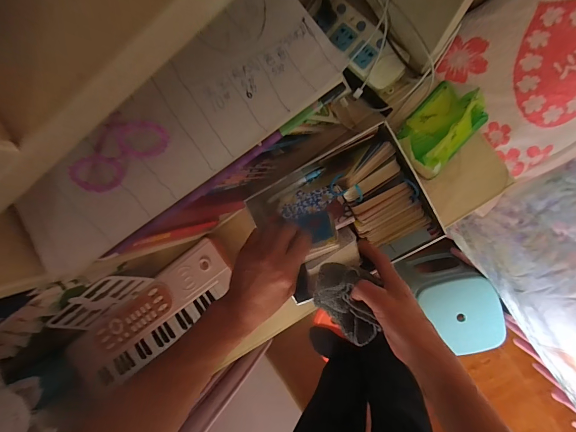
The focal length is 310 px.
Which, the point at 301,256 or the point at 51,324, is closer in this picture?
the point at 301,256

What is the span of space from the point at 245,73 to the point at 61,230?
20.5 cm

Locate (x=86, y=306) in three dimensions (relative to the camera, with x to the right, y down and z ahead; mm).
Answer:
(-355, 161, 550)

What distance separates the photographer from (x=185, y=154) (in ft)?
0.859

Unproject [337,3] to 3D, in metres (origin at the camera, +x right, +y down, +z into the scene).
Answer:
(0.077, -0.330, 0.483)

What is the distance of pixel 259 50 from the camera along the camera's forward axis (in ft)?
0.835

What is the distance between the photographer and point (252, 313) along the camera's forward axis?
0.349 m

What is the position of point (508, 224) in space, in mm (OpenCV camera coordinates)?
(534, 21, 754)

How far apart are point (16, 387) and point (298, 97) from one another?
658 mm

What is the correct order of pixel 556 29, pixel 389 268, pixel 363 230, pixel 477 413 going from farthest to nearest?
pixel 556 29
pixel 363 230
pixel 389 268
pixel 477 413

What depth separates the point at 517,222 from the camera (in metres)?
0.750

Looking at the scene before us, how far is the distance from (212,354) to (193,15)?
1.035 ft

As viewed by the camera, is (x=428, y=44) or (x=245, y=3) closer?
(x=245, y=3)

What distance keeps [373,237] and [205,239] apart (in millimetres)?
289

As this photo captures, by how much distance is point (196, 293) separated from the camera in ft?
1.865

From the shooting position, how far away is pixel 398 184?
17.88 inches

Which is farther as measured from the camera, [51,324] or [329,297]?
[51,324]

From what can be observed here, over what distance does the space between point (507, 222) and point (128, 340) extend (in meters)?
0.877

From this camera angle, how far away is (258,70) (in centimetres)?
25.5

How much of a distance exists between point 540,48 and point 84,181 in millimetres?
829

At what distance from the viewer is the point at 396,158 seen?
0.451 metres

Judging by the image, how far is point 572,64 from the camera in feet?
2.046

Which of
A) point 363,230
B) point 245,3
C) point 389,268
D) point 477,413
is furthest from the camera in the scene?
point 363,230
